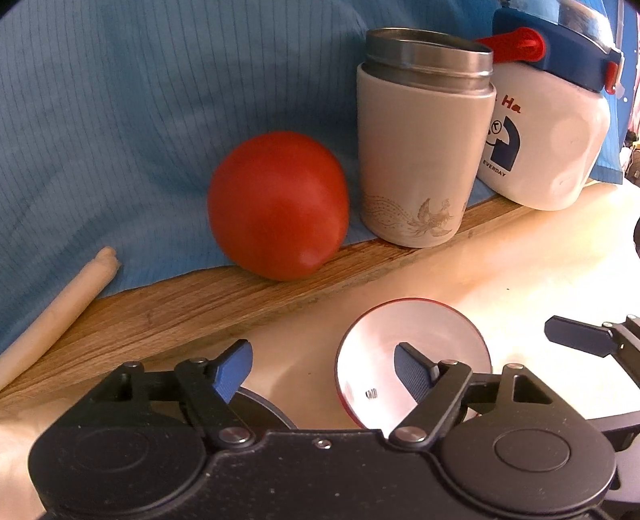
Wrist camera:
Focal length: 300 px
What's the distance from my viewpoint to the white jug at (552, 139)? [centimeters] approximately 13.2 cm
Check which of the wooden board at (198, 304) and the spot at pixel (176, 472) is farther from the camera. the wooden board at (198, 304)
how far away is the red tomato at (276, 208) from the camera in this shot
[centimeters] approximately 12.5 cm
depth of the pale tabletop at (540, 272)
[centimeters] approximately 21.8 cm
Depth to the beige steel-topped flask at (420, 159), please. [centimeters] approximately 12.4 cm
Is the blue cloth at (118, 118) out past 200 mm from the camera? no
